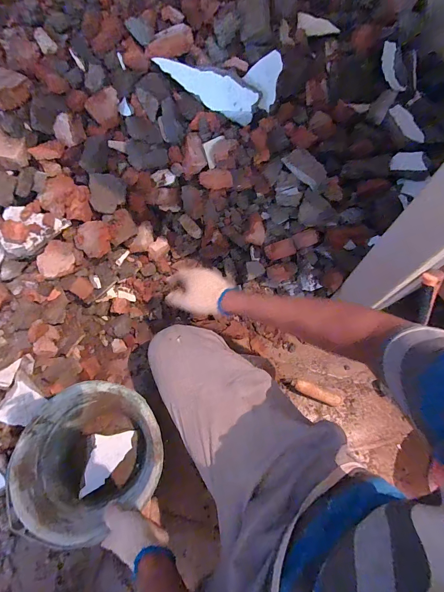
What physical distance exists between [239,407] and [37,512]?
0.414 m

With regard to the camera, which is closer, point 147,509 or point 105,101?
point 147,509

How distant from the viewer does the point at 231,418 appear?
486 millimetres

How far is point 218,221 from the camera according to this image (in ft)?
2.558

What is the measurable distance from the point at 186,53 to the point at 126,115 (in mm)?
203

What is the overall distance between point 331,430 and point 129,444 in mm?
461

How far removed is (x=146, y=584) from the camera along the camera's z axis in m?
0.399

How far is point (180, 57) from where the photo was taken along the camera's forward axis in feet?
2.285

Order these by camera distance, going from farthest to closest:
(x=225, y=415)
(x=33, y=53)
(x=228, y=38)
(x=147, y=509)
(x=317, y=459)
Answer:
1. (x=228, y=38)
2. (x=33, y=53)
3. (x=147, y=509)
4. (x=225, y=415)
5. (x=317, y=459)

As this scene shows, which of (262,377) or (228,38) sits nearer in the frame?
(262,377)

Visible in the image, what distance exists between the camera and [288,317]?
47.4cm

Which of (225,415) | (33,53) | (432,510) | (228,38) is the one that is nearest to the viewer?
(432,510)

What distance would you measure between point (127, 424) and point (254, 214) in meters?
0.608

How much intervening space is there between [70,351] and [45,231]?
29.3cm

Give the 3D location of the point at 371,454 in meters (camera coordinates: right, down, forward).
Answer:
(0.360, 0.382, 0.722)

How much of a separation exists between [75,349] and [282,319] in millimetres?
561

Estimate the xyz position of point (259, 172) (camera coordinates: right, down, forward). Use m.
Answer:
(0.093, -0.304, 0.739)

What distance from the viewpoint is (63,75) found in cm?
66.4

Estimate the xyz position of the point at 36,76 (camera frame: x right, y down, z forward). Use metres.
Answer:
(-0.401, -0.474, 0.647)

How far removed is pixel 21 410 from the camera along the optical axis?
2.101ft

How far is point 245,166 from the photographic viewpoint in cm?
75.9

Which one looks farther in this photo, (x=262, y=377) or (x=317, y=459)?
(x=262, y=377)

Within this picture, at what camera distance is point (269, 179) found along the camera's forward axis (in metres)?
0.729
